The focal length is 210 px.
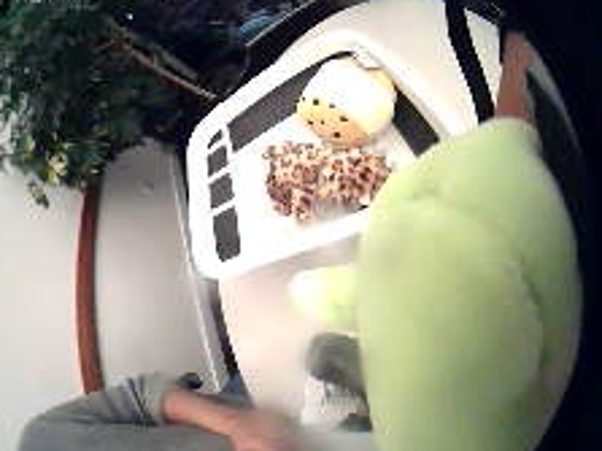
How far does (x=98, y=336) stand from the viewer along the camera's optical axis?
1.905 ft

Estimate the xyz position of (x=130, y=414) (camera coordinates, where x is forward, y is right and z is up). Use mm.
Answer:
(194, -278, -348)

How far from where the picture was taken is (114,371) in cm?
55.8

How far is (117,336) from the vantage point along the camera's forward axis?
0.664 meters

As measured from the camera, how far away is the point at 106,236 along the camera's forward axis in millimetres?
867

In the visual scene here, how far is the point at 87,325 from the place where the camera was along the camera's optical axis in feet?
1.820

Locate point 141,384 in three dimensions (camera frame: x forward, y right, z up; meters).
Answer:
(0.246, -0.281, -0.308)

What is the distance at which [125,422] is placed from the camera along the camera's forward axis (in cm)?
17.9

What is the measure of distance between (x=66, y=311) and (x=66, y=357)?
22.2 centimetres

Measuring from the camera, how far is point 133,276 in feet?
2.981

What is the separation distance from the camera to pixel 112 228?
3.023ft

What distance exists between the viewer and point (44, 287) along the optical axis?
0.434 m

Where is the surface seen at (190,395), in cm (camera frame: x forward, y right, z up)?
(26.1, -17.6, -30.7)
